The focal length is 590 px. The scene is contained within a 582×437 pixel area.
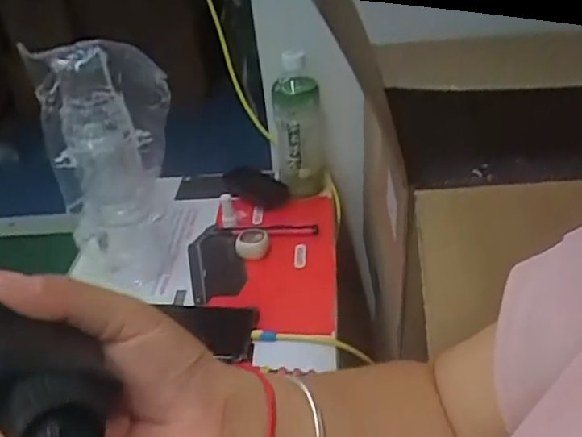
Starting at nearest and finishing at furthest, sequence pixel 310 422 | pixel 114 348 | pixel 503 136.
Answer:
pixel 114 348 → pixel 310 422 → pixel 503 136

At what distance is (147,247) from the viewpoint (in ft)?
2.351

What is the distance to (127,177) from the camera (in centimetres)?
65.8

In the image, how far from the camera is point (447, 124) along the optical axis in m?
0.790

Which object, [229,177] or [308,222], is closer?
[308,222]

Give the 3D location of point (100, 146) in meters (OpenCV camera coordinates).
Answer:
(-0.195, -0.074, 0.606)

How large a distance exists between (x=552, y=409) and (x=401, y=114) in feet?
1.561

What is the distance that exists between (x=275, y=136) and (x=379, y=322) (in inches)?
14.75

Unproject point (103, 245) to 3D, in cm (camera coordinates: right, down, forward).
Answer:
(-21.7, 3.1, 68.6)

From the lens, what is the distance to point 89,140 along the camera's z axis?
60.0 centimetres

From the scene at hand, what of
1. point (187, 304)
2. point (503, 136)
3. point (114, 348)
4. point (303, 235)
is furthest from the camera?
point (503, 136)

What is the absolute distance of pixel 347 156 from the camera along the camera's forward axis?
0.945 metres

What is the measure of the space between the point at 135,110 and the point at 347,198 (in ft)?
1.403

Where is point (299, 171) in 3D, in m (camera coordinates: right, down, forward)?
(0.012, -0.067, 0.843)

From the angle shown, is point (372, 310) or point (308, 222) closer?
point (308, 222)

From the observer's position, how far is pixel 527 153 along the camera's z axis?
89.8cm

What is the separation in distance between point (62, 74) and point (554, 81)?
0.506m

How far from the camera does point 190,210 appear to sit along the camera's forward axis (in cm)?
83.6

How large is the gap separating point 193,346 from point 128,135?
0.411 metres

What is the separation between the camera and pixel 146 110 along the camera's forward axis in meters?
0.624

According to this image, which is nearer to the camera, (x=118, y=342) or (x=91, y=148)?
(x=118, y=342)

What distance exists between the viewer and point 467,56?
2.143 ft

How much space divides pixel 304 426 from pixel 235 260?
463 millimetres
